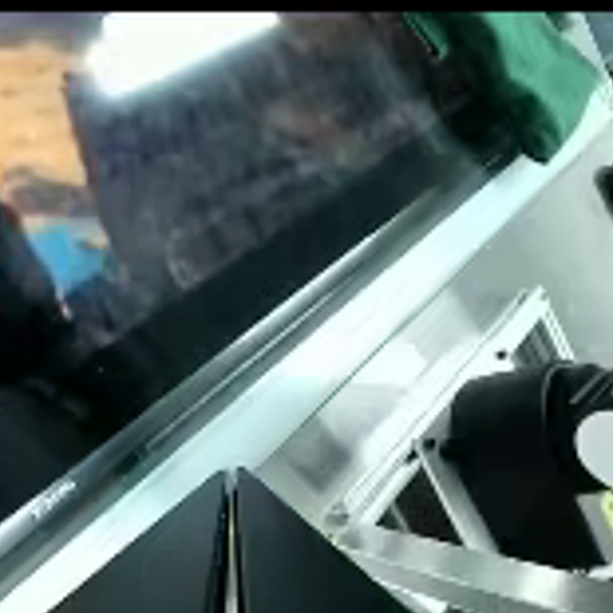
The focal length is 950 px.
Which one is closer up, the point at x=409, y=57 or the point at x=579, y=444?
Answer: The point at x=579, y=444.
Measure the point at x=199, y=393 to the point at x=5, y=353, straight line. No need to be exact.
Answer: 0.12 metres.
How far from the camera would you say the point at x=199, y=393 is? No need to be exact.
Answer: 0.53 metres.
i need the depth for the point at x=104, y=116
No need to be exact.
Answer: 0.52 metres.
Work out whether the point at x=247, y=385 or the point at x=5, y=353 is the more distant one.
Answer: The point at x=247, y=385.
